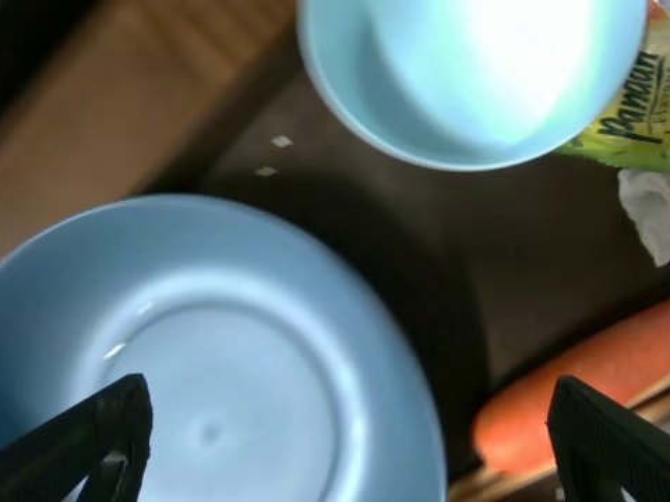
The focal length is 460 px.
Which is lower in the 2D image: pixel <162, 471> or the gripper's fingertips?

pixel <162, 471>

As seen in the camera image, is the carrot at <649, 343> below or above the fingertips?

above

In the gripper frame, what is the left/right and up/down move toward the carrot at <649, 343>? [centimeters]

right: 11.3; down: 3.4

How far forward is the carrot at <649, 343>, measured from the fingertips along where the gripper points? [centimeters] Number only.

7.2

